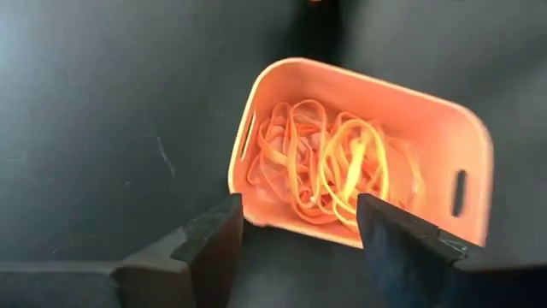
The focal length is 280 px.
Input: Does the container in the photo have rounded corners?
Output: Yes, the container has rounded corners.
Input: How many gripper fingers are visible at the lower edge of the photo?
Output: Two gripper fingers
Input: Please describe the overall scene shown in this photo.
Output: An orange plastic container holding a tangle of orange and yellow bands rests on a dark surface. Two dark gripper fingers extend into view from the bottom of the image. The surface shows a few faint light marks.
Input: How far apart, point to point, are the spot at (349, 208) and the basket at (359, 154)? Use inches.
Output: About 1.5 in.
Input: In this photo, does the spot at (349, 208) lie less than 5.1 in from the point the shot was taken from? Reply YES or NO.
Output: NO.
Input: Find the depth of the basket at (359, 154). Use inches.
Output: About 7.5 in.
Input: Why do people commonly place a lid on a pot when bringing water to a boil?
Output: A lid traps heat and steam, which helps the water boil sooner.
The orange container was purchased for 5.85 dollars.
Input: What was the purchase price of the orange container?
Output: 5.85 dollars
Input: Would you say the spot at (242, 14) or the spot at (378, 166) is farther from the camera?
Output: The spot at (242, 14).
